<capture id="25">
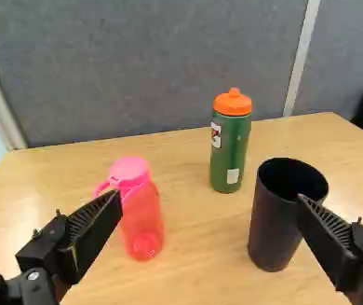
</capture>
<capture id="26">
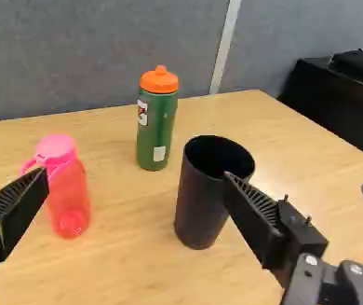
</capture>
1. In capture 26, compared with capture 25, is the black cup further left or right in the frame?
left
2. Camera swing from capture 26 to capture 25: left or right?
left
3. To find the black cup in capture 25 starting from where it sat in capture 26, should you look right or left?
right
